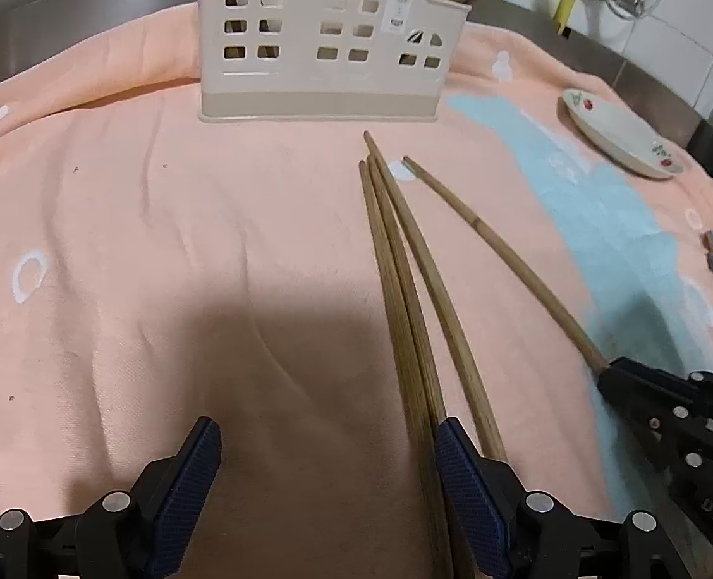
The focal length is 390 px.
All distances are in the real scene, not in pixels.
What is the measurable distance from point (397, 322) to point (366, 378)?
30 millimetres

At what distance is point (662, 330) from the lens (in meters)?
0.200

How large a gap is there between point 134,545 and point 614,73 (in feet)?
2.506

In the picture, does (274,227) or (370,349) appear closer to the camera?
(370,349)

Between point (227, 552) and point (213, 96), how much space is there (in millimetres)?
264

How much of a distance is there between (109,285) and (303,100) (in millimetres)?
186

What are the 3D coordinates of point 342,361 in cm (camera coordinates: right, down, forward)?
(-0.5, 2.7, 14.5)

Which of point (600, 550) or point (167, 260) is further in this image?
point (167, 260)

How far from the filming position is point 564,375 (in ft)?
0.528

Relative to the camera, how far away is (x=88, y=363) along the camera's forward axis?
0.121 metres

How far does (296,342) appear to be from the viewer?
146mm

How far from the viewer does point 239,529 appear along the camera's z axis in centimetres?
10.0

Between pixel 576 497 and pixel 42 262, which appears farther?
pixel 42 262

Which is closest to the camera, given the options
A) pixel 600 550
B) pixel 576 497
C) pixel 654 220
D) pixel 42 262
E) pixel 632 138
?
pixel 600 550

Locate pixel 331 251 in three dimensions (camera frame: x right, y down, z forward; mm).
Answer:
(-11, -18, 181)

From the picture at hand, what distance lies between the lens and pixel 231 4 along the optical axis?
0.185 metres

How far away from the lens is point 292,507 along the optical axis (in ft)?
0.353

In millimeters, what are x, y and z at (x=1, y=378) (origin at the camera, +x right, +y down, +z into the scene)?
(-144, 33, 106)

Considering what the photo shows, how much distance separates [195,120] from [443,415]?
0.815 ft

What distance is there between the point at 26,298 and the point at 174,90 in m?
0.224

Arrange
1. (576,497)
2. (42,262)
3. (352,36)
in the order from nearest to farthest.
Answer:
(576,497), (42,262), (352,36)

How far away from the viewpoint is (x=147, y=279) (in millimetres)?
151

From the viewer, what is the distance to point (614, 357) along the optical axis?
0.575ft
